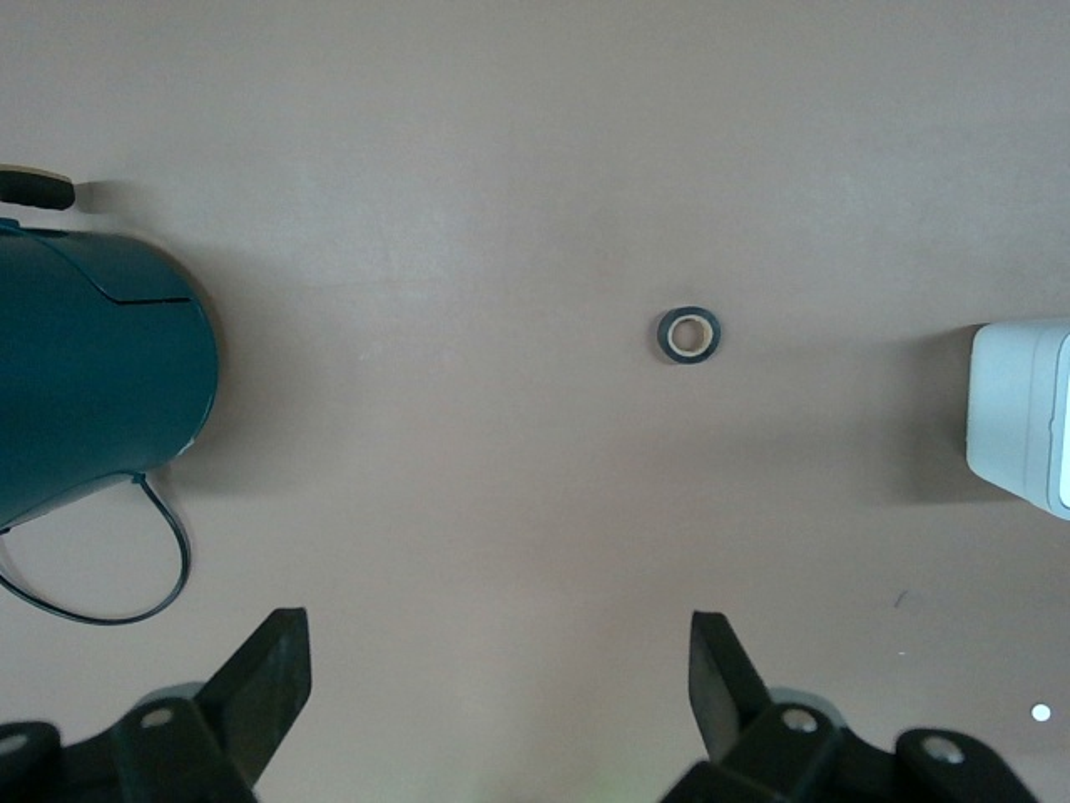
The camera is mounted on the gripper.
Prompt: If the gripper drifted off the dark teal cylinder at pixel column 109, row 360 and ended up over the dark tape roll, which way did it drift, left or right?
Response: Right.

Prompt: Seen from the camera, is the motion left or right when the hand shifts sideways from where the dark teal cylinder at pixel column 109, row 360 is to where the dark tape roll is?
Response: Right.

